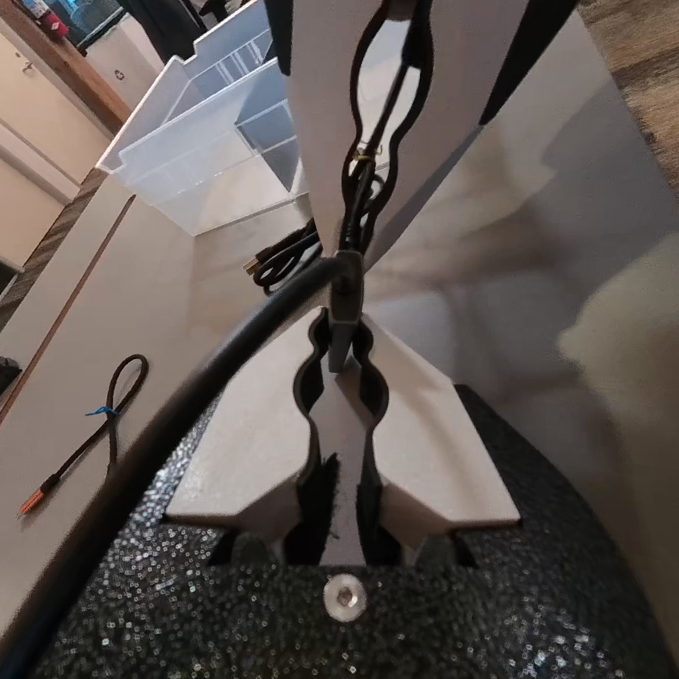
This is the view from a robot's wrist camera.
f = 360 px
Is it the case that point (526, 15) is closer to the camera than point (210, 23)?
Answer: Yes.
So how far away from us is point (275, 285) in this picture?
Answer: About 10.7 inches.
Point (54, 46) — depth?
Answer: About 104.6 inches.
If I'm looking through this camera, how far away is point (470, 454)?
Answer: About 2.9 inches.
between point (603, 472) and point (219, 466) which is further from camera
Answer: Point (603, 472).
